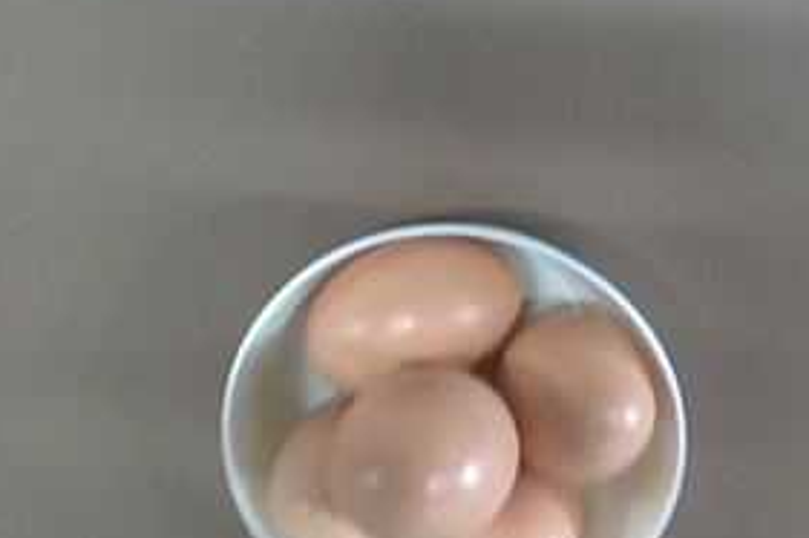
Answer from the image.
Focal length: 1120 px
Question: Give the true size of the egg located at [433, 300] along its longest axis.
Answer: Around 5.4 centimetres long.

Question: Do you know how wide the egg located at [433, 300] is?
Answer: About 3.1 centimetres across.

